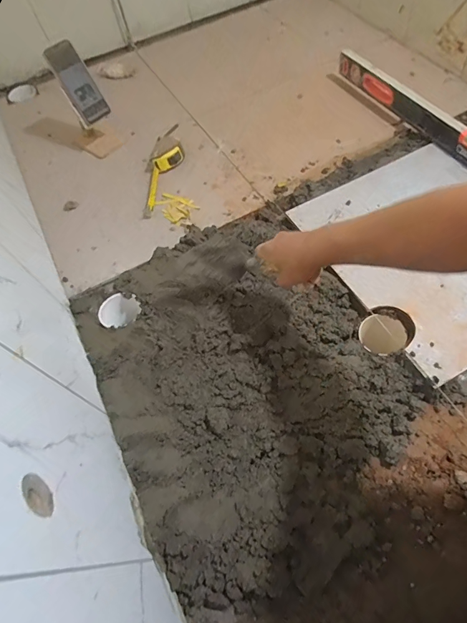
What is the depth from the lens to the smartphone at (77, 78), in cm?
91.0
